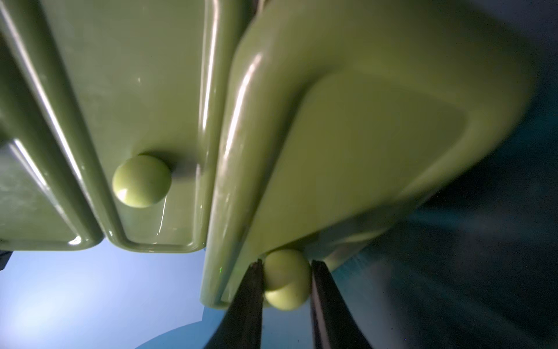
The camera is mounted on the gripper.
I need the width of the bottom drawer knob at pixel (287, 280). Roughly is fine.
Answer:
~0.02m
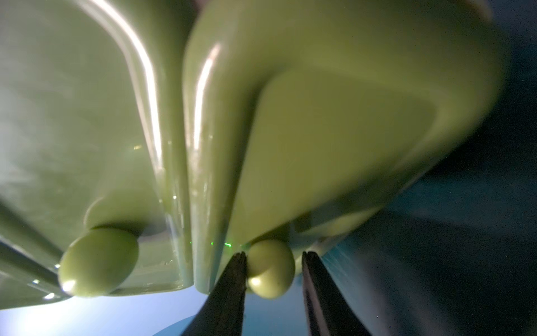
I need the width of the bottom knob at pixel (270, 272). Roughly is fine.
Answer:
~0.02m
